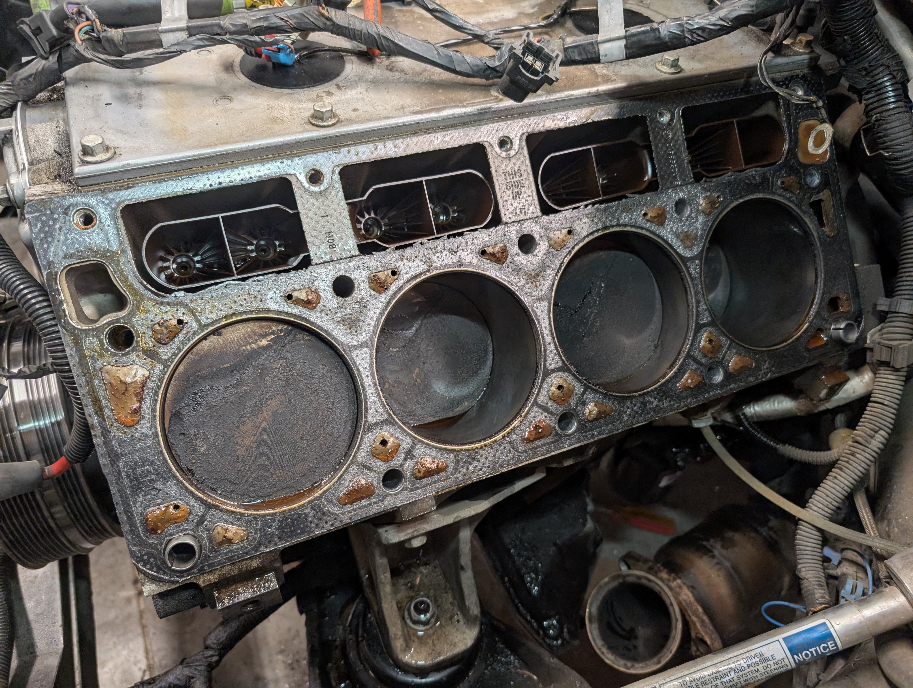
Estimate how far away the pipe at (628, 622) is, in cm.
51.8
